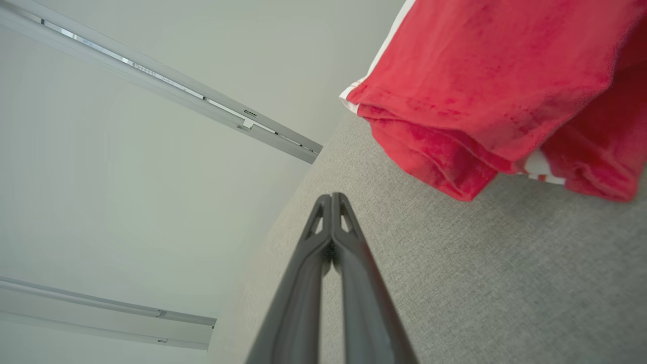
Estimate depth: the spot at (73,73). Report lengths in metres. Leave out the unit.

0.572

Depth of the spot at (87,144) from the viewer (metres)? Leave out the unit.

0.669

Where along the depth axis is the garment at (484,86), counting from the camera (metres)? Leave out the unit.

0.107

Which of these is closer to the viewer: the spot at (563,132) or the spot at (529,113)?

spot at (529,113)

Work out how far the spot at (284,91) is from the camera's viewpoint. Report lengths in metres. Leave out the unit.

0.689

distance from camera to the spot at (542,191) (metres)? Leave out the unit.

0.130

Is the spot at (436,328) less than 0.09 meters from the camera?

no

